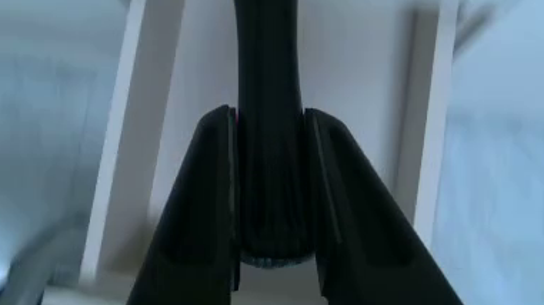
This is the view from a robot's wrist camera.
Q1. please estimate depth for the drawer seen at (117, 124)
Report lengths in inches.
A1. 19.5 inches

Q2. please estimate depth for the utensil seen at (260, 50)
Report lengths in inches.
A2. 4.9 inches

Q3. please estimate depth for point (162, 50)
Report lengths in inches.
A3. 22.4 inches

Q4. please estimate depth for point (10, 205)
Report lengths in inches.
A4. 41.4 inches

